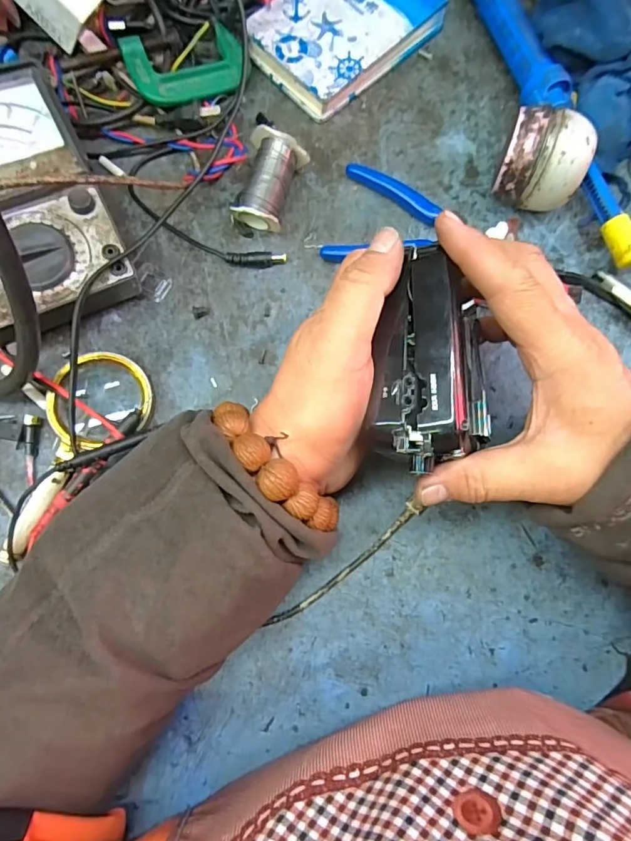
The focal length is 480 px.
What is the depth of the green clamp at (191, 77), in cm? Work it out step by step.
Edges: (127, 72), (242, 53)
Physical span ~ 9.2 cm
Span in the image = sqrt((242 - 127)**2 + (72 - 53)**2) = 117 px
Depth = focal length * physical span / span in the image = 480 * 9.2 / 117 = 37.7 cm
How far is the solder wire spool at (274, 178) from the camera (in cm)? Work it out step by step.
Edges: (286, 133), (248, 227)
Physical span ~ 7.6 cm
Span in the image = sqrt((286 - 248)**2 + (227 - 133)**2) = 101 px
Depth = focal length * physical span / span in the image = 480 * 7.6 / 101 = 36.1 cm
